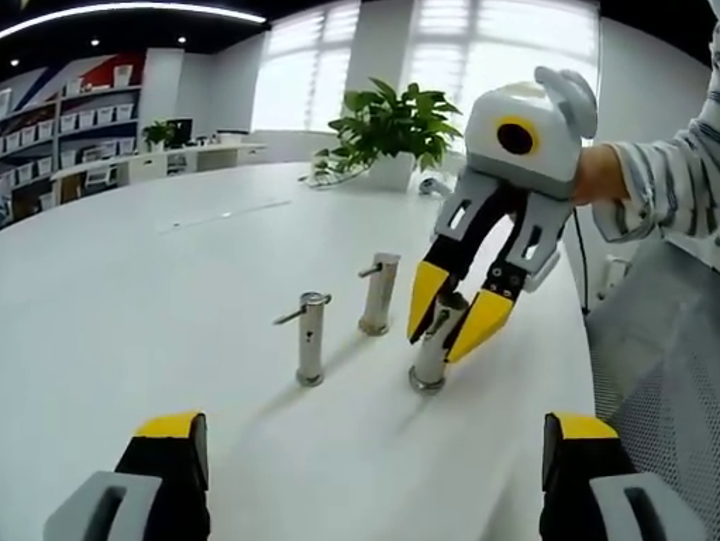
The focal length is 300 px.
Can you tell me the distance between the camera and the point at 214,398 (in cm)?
15.7

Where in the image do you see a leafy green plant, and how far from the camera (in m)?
(386,124), 0.799 m

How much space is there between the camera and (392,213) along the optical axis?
0.631 meters

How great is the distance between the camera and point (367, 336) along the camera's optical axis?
0.781 ft

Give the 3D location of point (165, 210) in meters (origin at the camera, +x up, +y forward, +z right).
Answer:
(0.123, 0.491, -0.382)

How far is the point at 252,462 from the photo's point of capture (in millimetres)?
124

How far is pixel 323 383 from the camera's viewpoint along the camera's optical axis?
0.184 m

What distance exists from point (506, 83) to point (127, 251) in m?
2.670

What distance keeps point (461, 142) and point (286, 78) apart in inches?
97.81

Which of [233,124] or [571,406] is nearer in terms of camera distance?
[571,406]

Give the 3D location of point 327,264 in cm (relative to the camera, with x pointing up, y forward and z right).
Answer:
(0.8, 35.4, -3.8)

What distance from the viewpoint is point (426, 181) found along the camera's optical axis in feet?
3.150

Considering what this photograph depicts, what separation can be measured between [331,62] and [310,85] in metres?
0.394

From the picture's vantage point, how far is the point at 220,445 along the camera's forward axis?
0.420ft

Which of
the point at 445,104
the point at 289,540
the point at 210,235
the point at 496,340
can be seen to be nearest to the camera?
the point at 289,540

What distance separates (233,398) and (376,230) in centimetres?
38.7

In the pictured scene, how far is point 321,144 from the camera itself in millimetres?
3117

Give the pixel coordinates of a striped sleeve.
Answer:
(689, 176)

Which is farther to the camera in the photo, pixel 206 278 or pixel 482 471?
pixel 206 278
